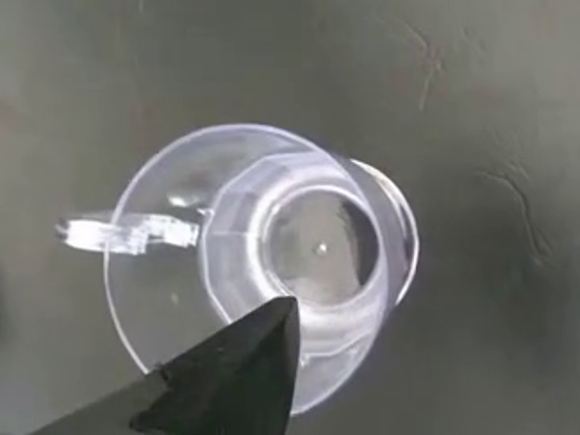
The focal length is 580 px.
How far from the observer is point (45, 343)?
265 mm

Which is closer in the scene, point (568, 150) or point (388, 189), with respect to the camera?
point (568, 150)

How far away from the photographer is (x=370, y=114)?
0.698 feet

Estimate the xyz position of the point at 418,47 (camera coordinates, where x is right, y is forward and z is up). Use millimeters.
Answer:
(47, 206, 62)

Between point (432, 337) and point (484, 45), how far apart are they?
108 millimetres

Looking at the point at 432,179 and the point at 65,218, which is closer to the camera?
the point at 432,179

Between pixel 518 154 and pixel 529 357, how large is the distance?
0.073m

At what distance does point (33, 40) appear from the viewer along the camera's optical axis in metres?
0.260

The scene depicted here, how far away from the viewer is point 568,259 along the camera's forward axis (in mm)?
190

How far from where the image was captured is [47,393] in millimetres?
265

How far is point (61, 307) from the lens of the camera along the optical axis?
26.1cm

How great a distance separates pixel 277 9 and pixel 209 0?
2.8cm

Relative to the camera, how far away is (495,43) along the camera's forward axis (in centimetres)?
19.6

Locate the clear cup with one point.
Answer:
(263, 261)

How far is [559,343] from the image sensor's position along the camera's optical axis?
19.2 centimetres

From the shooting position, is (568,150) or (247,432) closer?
(247,432)

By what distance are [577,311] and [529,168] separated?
5.3 cm

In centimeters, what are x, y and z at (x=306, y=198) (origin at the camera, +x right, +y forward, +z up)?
(0.7, 21.4, 0.7)
